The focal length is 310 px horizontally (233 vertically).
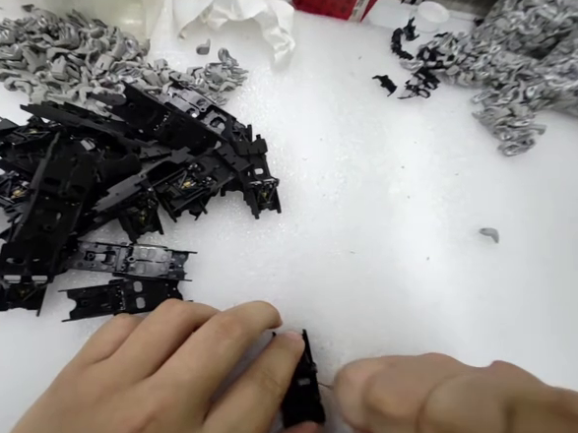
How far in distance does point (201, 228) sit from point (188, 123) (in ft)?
0.243

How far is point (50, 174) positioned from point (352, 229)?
171 mm

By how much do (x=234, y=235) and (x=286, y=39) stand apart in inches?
7.04

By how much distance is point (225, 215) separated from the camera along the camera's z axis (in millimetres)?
182

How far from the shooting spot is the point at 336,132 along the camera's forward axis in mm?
234

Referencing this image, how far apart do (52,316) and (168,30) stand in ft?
0.819

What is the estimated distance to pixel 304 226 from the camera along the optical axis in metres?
0.200

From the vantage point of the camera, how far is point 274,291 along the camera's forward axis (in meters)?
0.178

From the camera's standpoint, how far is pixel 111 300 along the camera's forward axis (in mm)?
133

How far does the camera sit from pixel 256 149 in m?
0.179

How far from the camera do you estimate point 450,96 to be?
0.937 ft

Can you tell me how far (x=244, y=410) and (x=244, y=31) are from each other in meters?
0.296

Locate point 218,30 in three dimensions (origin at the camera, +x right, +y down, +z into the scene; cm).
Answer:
(-5.1, -17.3, 22.6)

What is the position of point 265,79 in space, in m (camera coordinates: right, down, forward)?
(-0.018, -0.126, 0.228)

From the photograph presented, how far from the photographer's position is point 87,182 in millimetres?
122

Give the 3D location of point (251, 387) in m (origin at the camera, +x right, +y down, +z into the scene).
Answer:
(-0.015, 0.090, 0.118)

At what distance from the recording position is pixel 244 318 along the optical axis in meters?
0.122

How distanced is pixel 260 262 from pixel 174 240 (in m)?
0.053
